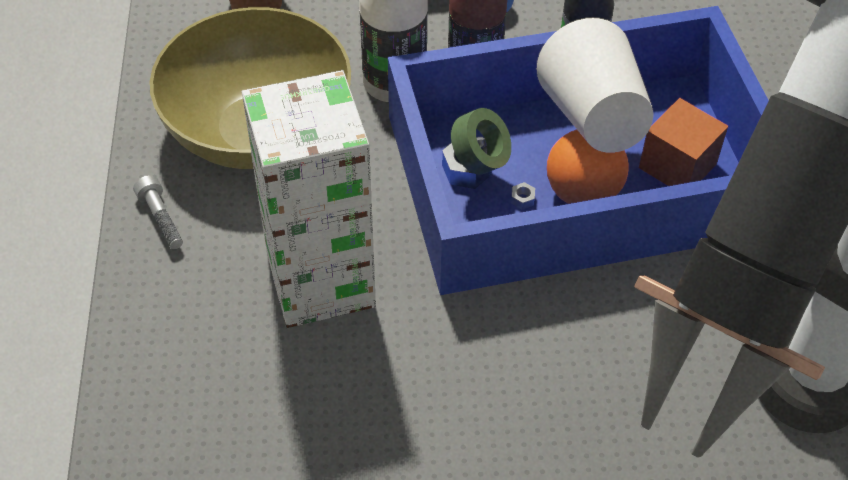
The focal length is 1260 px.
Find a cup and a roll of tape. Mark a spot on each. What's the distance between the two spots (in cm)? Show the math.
Cup: at (596, 83), depth ≈ 98.1 cm
Roll of tape: at (492, 139), depth ≈ 106.0 cm
Difference in the image plane ≈ 8.6 cm
Depth difference = 106.0 - 98.1 = 7.9 cm
Straight-line distance = √(difference in the image plane² + depth difference²) = √(8.6² + 7.9²) = 11.7 cm
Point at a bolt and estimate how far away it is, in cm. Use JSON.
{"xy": [151, 196], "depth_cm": 105.6}
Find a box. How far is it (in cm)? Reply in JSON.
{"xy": [313, 195], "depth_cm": 87.7}
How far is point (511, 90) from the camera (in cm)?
112.5
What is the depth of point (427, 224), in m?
1.018
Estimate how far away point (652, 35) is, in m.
1.110
